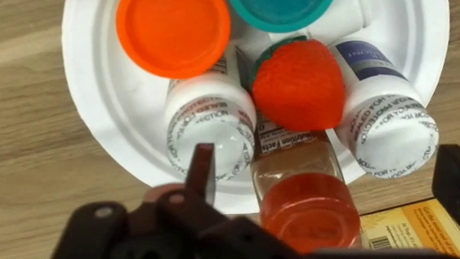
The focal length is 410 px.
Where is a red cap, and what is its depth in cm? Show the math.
Location: (307, 210)
Edges: (260, 219), (354, 205)
Span in pixels = sqrt((354 - 260)^2 + (219 - 205)^2) = 95 px
Physical span: about 4.1 cm
Distance = focal length * physical span / span in pixels = 410 * 4.1 / 95 = 17.7 cm
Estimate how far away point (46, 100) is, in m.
0.26
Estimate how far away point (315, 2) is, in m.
0.19
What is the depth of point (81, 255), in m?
0.09
